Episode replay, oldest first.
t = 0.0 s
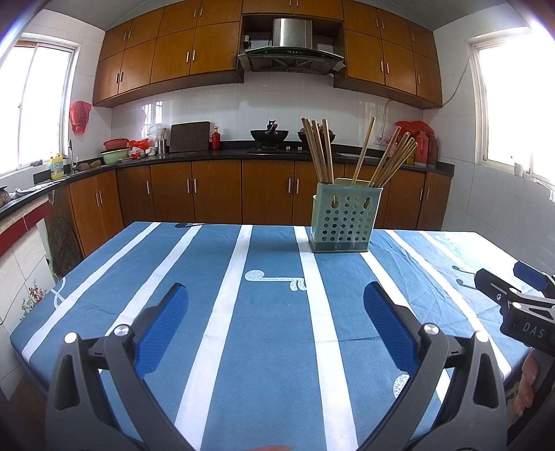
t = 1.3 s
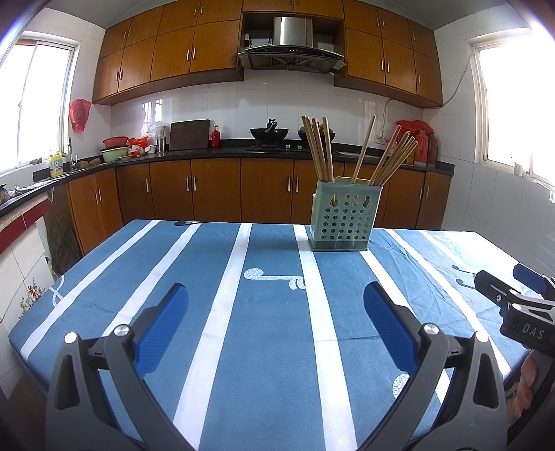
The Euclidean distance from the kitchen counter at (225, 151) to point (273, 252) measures 54.3 in.
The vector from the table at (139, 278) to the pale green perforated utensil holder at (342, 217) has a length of 15.8 in.
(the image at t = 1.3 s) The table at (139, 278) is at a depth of 12.2 in.
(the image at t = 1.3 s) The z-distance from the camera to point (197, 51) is 50.7 in.
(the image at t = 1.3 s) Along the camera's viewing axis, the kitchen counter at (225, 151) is 62.4 in out.
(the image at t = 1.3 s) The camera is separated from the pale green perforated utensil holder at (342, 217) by 16.3 in.
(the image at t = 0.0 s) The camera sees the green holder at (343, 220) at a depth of 16.4 in.
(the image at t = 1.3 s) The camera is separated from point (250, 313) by 10.6 in.
